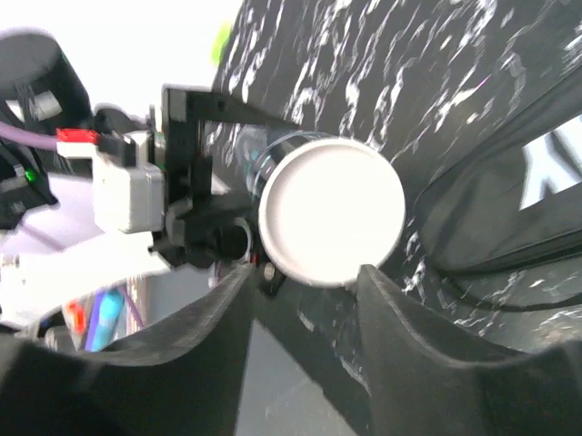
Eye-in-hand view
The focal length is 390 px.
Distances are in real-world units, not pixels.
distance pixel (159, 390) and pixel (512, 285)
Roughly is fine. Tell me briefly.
About 35cm.
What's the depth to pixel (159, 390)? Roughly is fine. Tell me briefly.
I'd estimate 6cm.
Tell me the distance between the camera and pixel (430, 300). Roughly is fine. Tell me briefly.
Roughly 38cm.
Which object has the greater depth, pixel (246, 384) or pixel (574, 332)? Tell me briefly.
Probably pixel (246, 384).
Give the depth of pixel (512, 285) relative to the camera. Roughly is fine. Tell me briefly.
Pixel (512, 285) sits about 33cm away.
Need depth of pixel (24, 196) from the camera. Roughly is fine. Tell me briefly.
32cm, roughly.
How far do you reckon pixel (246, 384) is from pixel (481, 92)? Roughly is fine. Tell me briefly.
Approximately 48cm.
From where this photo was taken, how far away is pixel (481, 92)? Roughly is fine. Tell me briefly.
Pixel (481, 92) sits about 37cm away.
